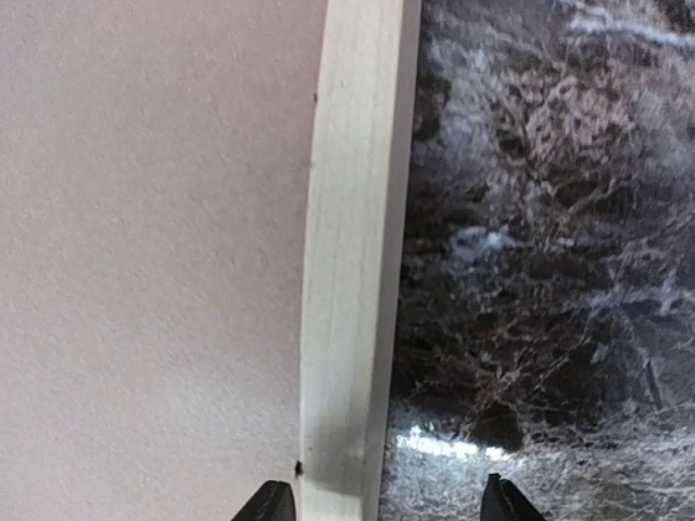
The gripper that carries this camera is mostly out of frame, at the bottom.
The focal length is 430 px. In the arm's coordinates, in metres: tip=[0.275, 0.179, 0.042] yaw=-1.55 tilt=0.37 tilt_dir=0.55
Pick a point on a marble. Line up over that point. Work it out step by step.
Marble: at (593, 347)
Going straight down, the gripper lands at: (407, 442)
Offset right in the picture ≈ 0.053 m
Offset up in the picture ≈ 0.032 m
Picture right, in the arm's axes = (cos(yaw), sin(yaw)) = (cos(-1.55), sin(-1.55)) = (0.021, -1.000)
Picture up, in the arm's axes = (-sin(yaw), cos(yaw)) = (1.000, 0.021)
Move = offset right * picture right + offset up * picture up = 0.053 * (0.021, -1.000) + 0.032 * (1.000, 0.021) = (0.033, -0.052) m
Target = tip + move = (0.275, 0.179) + (0.033, -0.052) = (0.308, 0.127) m
Distance to move = sqrt(0.033^2 + (-0.052)^2) = 0.062 m
Already lined up (within 0.02 m)? 0.062 >= 0.02, so no
